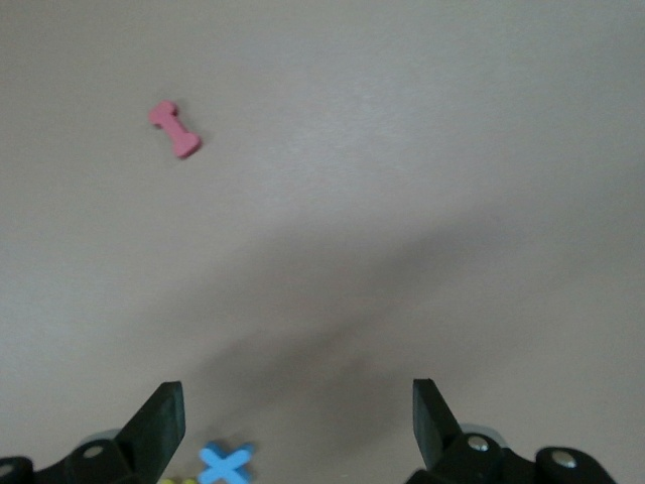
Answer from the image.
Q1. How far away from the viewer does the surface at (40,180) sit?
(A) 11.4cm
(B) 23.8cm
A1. B

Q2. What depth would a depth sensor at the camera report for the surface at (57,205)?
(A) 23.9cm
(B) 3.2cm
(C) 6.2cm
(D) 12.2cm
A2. A

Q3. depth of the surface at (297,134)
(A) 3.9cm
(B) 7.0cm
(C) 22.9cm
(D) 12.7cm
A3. C

